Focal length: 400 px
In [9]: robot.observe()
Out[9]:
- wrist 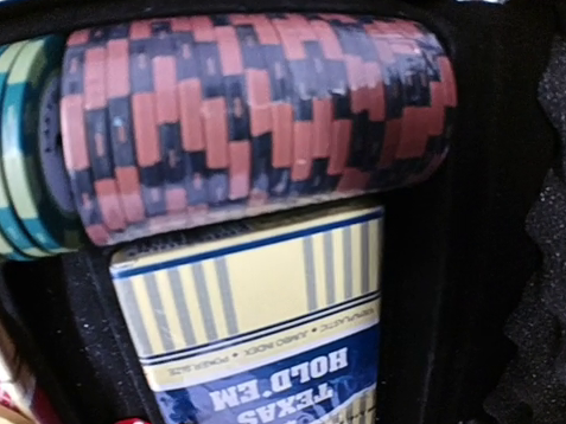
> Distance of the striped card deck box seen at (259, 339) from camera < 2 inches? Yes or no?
No.
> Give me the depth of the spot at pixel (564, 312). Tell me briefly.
Depth: 3.2 inches.
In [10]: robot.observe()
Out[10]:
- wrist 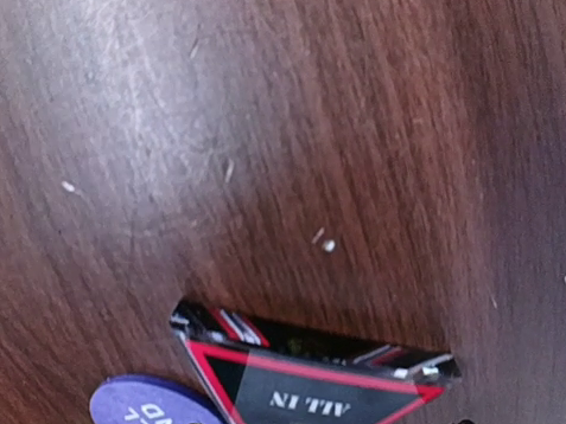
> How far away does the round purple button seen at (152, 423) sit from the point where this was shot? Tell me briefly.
4.2 inches or so.
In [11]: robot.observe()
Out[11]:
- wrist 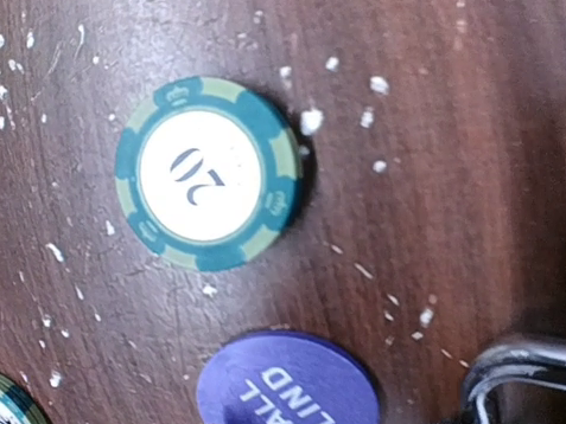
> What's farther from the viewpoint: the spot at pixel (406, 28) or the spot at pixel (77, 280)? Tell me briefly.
Probably the spot at pixel (77, 280).
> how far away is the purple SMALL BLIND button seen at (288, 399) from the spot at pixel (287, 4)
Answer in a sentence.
I'd say 3.5 inches.
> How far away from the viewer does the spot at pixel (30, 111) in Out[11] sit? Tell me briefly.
Roughly 3.6 inches from the viewpoint.
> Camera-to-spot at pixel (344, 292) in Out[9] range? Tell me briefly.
Maybe 3.9 inches.
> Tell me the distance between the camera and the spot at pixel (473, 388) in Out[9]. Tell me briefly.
Looks like 4.3 inches.
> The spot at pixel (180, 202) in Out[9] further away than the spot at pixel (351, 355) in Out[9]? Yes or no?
No.
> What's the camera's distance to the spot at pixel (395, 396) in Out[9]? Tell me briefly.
Estimated at 4.6 inches.
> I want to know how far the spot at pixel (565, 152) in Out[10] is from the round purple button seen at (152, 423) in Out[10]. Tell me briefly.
Best guess: 5.1 inches.
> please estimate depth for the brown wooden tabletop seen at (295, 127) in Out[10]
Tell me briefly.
2.9 inches or so.
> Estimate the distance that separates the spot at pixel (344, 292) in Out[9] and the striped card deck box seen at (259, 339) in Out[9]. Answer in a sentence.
The distance is about 1.0 inches.
